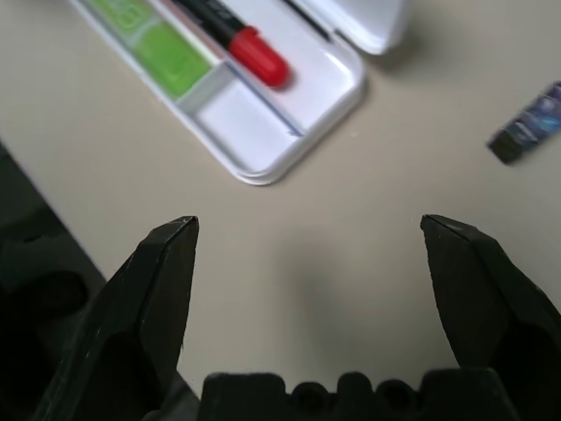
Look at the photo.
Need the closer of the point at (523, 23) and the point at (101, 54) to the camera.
the point at (523, 23)
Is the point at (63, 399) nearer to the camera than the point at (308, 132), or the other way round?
the point at (63, 399)
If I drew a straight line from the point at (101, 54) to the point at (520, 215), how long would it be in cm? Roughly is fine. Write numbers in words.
twenty-four centimetres
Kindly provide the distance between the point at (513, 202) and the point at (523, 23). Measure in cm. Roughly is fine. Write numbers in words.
nine centimetres
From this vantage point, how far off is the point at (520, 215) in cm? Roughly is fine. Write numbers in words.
eighteen centimetres
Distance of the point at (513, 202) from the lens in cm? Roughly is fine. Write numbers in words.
eighteen centimetres
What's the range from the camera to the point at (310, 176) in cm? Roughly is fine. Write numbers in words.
twenty centimetres
